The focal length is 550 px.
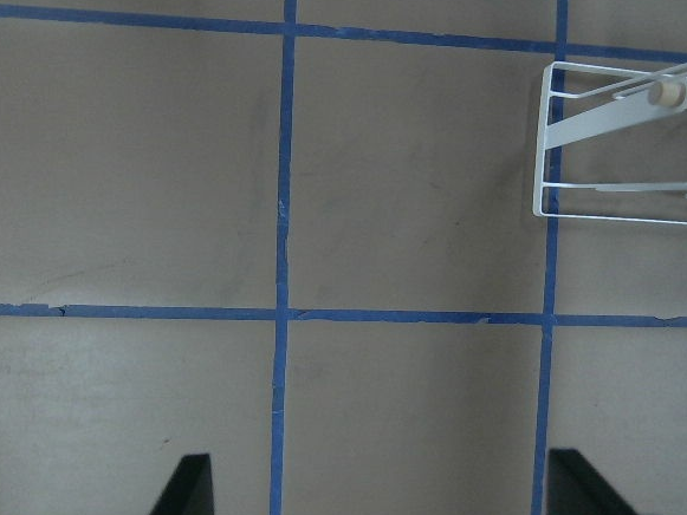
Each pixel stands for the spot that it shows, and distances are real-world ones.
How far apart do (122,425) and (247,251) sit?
180mm

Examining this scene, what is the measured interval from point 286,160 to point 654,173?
0.329m

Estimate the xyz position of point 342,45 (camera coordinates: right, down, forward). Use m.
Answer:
(-0.001, -0.178, 0.464)

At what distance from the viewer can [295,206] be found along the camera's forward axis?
46.5cm

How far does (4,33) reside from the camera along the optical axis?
1.422 ft

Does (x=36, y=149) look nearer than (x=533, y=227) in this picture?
Yes

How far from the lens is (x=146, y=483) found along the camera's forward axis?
0.460m

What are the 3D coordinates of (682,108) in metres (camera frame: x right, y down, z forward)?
(0.192, -0.084, 0.313)

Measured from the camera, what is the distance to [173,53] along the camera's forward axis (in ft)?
1.473

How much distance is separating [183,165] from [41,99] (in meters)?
0.122

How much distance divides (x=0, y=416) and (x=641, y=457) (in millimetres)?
564

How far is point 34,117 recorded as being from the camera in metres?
0.438

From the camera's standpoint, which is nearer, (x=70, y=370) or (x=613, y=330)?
(x=70, y=370)

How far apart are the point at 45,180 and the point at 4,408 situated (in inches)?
7.50

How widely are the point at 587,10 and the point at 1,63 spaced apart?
492 mm

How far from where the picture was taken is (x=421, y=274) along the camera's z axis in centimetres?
47.9

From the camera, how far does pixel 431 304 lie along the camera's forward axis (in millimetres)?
481

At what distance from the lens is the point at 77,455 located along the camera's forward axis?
17.81 inches

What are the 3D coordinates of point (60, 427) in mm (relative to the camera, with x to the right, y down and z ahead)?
(-235, 141, 450)

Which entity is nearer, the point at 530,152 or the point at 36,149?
the point at 36,149

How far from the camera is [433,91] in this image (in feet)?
1.555
